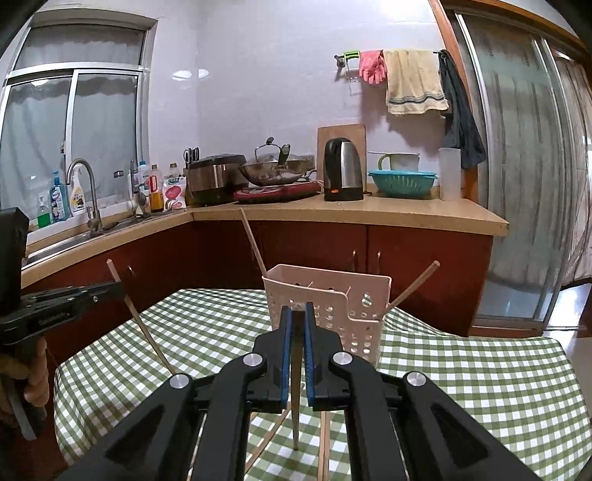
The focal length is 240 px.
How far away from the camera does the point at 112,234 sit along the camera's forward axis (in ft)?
2.165

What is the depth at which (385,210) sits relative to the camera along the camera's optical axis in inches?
23.82

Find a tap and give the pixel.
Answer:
(93,195)

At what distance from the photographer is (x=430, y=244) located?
568 mm

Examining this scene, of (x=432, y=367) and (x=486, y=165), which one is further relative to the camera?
(x=486, y=165)

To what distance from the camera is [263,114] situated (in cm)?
129.6

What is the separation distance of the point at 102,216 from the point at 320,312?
4.193ft

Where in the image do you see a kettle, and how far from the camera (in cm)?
(342, 169), 78.6 cm

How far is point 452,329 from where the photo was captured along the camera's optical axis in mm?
587

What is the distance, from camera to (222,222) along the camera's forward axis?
0.888m

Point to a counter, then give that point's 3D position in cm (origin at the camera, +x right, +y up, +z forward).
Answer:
(371, 211), at (20.2, 7.8, 61.1)

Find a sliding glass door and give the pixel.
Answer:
(526, 209)

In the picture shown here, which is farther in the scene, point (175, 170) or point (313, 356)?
point (175, 170)

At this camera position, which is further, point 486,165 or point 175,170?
point 175,170

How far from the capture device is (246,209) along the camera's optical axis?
819 millimetres

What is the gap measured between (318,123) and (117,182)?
4.115ft

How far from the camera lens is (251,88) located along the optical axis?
128.0 cm

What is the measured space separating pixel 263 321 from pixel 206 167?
0.816m

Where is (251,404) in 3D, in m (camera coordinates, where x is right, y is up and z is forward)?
(-0.013, -0.049, 0.059)

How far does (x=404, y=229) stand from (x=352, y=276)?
335 mm

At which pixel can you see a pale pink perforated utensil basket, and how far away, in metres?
(333, 301), 0.299 metres

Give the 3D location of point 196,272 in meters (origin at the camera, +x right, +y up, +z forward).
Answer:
(-0.445, -0.139, 0.997)
